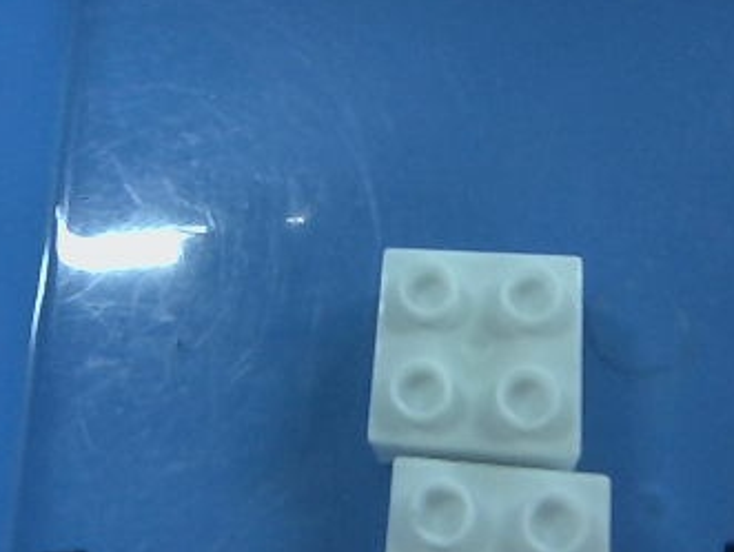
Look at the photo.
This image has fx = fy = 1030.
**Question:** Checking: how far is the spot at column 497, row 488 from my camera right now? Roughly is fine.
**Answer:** 16 cm

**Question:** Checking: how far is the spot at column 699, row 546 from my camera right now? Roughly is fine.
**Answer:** 17 cm

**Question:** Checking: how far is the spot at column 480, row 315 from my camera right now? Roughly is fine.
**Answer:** 16 cm

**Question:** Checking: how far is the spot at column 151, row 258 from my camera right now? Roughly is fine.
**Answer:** 20 cm

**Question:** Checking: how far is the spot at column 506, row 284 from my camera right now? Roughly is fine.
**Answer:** 17 cm

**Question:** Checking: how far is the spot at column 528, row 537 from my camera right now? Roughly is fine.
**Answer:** 15 cm

